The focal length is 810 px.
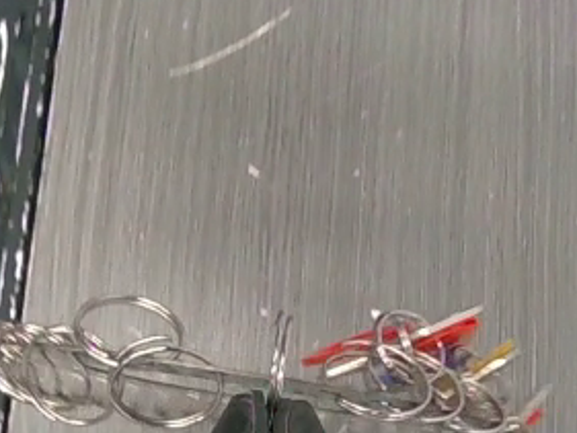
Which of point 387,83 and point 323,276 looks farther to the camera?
point 387,83

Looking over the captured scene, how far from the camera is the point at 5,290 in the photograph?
426 millimetres

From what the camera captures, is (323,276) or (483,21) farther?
(483,21)

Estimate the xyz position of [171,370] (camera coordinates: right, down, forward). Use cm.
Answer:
(-6.2, 8.2, 42.3)

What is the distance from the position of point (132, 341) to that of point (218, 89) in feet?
0.488

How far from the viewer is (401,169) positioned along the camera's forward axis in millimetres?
464

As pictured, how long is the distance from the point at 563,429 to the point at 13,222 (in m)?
0.322

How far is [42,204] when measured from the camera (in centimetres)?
43.8

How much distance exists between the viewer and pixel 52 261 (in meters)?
0.432

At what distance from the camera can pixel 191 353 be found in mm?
426

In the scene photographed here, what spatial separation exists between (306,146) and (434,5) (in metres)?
0.116

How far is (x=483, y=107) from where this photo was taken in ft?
1.567

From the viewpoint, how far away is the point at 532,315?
1.483 ft

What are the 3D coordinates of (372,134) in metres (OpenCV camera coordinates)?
(0.048, -0.045, 0.467)

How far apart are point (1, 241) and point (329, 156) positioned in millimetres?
185

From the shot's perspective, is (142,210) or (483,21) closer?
(142,210)

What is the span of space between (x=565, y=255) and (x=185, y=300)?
0.217 meters

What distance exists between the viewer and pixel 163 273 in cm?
43.6

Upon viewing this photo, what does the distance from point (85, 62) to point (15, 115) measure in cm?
4.8

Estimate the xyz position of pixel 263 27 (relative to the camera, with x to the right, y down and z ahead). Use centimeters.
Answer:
(-1.4, -10.6, 47.5)

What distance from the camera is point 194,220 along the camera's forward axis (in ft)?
1.460
